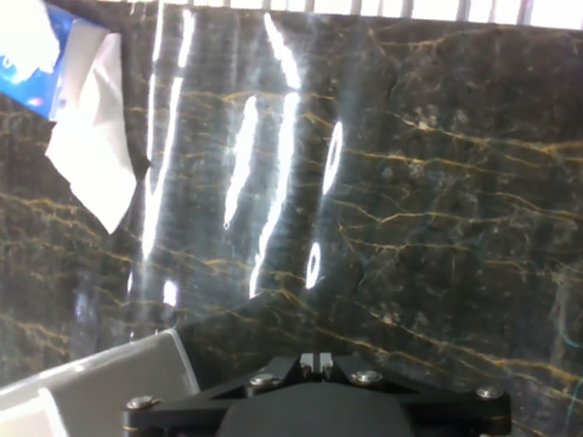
How far is pixel (215,237) from where the picture was taken, in inches? Answer: 19.2
Find the depth of the drawer at (78,389). Report lengths in inches. Answer: 13.9
For the log: distance between pixel (467,237) and the drawer at (78,389), in inches? Answer: 10.6
Pixel (315,67) and pixel (16,226): which of them is farther from the lens? Answer: pixel (16,226)
